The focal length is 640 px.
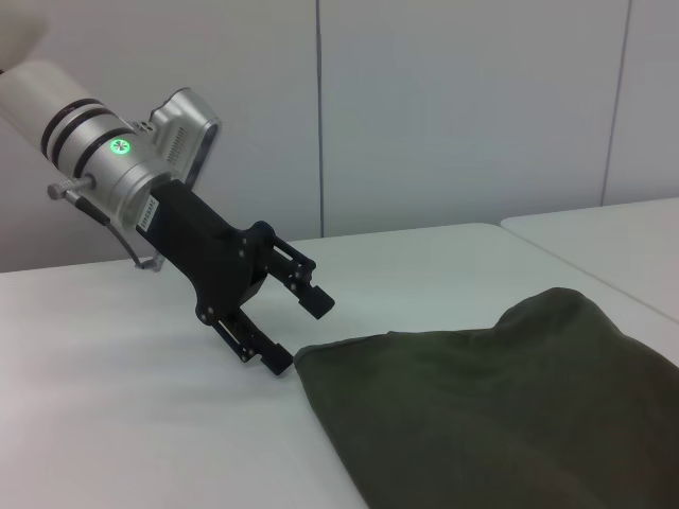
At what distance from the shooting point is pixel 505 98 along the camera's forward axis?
2.665 ft

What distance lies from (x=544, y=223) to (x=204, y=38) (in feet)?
1.51

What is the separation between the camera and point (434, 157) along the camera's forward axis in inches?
32.17

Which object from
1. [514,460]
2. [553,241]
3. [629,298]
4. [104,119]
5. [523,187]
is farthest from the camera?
[523,187]

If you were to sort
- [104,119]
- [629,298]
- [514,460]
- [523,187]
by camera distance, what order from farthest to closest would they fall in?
1. [523,187]
2. [629,298]
3. [104,119]
4. [514,460]

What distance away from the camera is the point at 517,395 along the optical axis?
1.350ft

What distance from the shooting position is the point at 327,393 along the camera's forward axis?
0.42m

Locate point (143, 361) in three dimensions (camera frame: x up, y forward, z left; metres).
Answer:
(-0.080, 0.490, 0.153)

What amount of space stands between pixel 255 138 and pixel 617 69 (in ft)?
1.56

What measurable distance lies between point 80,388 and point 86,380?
12mm

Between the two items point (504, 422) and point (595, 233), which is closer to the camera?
point (504, 422)

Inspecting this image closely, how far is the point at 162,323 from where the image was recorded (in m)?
0.55

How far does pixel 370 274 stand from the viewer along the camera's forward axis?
25.73 inches

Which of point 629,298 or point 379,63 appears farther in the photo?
point 379,63

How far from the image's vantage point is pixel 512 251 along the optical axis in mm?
715

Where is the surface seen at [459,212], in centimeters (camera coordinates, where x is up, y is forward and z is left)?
(5.7, 85.3, -15.1)

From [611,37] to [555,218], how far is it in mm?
237

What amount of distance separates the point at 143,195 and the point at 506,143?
1.764 feet

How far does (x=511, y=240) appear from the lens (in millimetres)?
750

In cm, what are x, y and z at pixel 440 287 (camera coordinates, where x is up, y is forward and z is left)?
(-3.1, 61.9, -9.1)

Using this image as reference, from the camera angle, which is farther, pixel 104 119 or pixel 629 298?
pixel 629 298

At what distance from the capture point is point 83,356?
1.623 ft

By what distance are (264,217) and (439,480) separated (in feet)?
1.62
